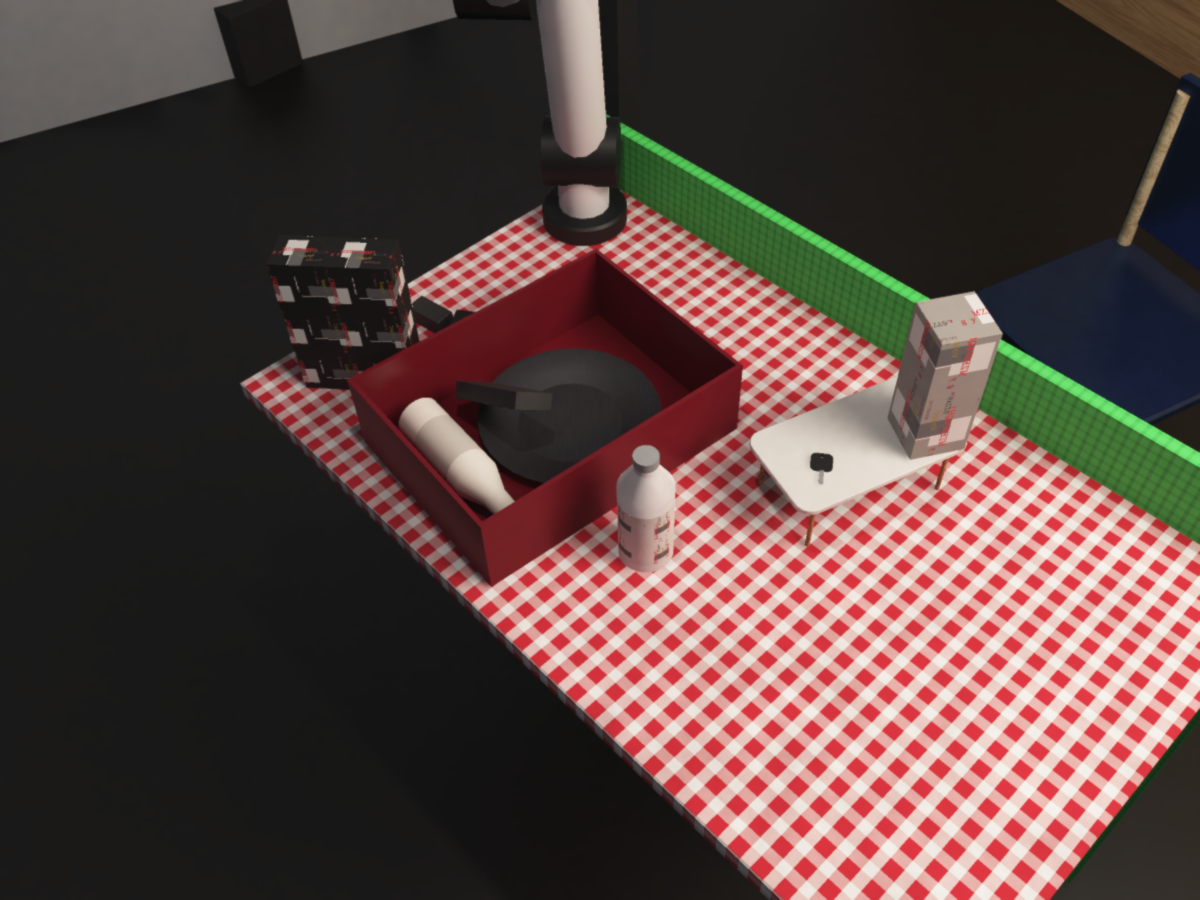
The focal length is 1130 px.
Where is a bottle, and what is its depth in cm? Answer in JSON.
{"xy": [645, 512], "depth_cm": 128.0}
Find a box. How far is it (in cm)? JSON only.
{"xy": [943, 374], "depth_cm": 125.1}
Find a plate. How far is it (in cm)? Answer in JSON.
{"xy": [577, 415], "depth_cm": 153.2}
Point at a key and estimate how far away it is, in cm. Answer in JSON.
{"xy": [821, 464], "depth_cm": 135.5}
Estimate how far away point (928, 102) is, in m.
3.61
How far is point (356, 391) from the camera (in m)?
1.42
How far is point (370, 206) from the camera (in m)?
3.34
